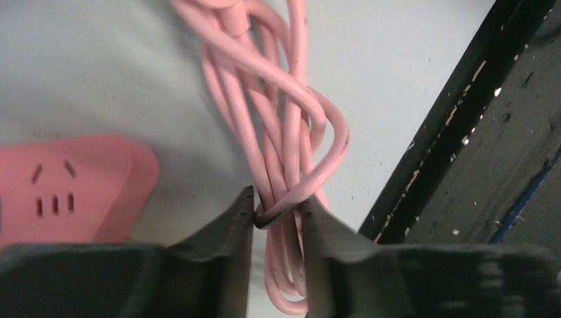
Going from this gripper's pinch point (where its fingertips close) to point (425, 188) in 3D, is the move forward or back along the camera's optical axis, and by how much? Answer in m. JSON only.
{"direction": "forward", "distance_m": 0.029}

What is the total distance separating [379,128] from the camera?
0.165 m

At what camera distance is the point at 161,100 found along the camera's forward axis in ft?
0.485

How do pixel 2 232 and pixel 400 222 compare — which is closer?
pixel 2 232

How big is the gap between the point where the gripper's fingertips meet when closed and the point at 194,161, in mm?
51

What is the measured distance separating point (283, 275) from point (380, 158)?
0.087 meters

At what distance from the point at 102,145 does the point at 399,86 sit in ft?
0.503

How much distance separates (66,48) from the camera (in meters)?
0.137

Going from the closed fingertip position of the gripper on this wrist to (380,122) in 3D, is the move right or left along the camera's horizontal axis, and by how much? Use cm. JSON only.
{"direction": "right", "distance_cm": 5.8}

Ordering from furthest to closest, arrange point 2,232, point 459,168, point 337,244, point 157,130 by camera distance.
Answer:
point 459,168
point 157,130
point 2,232
point 337,244

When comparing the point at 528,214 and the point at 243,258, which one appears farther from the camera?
the point at 528,214

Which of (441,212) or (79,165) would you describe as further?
(441,212)

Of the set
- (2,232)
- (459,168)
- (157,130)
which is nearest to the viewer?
(2,232)

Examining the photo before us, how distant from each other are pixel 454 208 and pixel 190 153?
16.7 centimetres

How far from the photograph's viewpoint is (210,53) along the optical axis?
131 mm

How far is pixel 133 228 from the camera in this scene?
6.45 inches

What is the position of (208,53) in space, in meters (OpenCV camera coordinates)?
(-0.034, -0.049, 0.131)

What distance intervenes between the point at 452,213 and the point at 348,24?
0.134 m

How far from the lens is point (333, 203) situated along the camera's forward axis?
0.174 metres

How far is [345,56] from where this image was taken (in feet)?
0.501

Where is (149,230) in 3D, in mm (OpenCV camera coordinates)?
(-78, 41, 165)

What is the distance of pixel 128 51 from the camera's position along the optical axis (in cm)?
14.0

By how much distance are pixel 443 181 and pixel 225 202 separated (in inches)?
5.29

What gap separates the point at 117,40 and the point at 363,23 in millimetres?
125

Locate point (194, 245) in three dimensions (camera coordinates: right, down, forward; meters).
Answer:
(-0.024, 0.023, 0.077)

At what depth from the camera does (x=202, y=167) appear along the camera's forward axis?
15.9 cm

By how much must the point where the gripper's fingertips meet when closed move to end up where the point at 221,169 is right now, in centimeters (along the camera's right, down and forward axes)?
(-3.3, -1.3, 1.2)
